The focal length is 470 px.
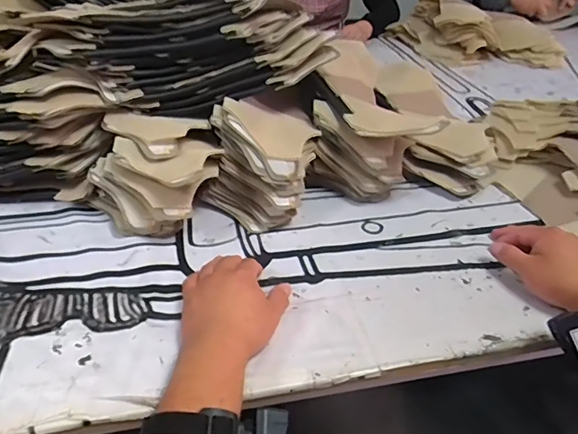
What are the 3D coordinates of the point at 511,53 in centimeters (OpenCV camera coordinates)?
(61.6, -45.3, 129.8)

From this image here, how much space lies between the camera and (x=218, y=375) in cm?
41.3

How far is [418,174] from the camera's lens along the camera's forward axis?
2.494ft

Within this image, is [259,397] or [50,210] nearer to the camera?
[259,397]

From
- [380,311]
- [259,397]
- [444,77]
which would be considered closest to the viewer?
[259,397]

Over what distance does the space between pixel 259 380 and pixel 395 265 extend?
0.244 m

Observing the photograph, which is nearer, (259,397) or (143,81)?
(259,397)

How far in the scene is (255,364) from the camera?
0.489 m

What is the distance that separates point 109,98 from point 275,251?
31.4cm

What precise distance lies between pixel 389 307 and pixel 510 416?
0.663 ft

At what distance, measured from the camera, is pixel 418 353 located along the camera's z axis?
19.72 inches

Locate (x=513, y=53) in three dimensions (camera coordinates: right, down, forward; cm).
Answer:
(62.0, -45.2, 129.4)

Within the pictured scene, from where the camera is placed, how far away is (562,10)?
1.617 meters

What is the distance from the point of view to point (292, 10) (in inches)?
28.81

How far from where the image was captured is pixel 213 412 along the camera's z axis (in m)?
0.392

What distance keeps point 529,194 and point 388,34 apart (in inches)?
36.84

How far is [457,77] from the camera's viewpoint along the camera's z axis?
1199 millimetres

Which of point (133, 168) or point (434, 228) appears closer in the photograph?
point (133, 168)

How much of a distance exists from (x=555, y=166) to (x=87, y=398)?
71.7 centimetres

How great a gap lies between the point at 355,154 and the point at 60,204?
1.476 ft

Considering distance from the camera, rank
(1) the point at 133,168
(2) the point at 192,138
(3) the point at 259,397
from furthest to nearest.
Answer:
(2) the point at 192,138 > (1) the point at 133,168 > (3) the point at 259,397

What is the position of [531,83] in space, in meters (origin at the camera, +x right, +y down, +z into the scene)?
(0.596, -0.328, 1.150)

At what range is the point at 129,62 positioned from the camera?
639mm
